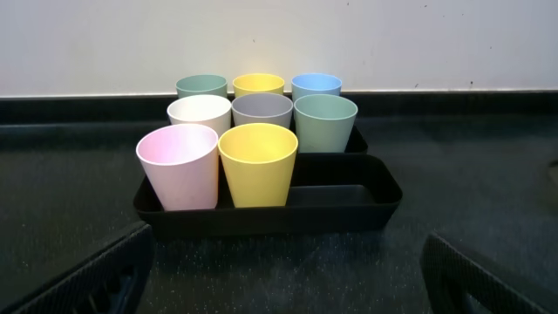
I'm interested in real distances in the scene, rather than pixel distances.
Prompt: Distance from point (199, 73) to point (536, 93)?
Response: 59.7cm.

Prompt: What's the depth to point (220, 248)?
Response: 27.1cm.

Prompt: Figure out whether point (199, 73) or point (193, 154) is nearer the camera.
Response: Point (193, 154).

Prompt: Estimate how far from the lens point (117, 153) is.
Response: 41.0cm.

